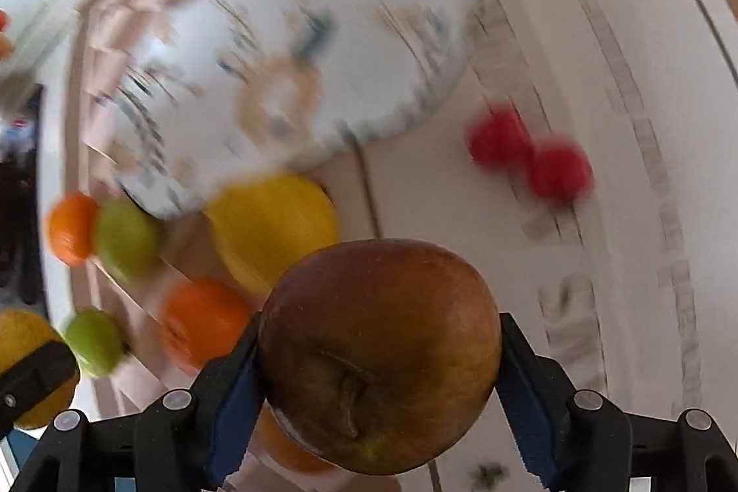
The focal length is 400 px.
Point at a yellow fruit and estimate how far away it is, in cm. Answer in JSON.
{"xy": [272, 221], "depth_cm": 17.3}
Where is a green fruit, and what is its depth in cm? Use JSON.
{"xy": [95, 336], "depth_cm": 25.3}
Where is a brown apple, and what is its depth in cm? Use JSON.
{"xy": [378, 354], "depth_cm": 7.9}
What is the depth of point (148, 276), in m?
0.276
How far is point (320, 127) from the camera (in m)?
0.216
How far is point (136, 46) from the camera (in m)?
0.305
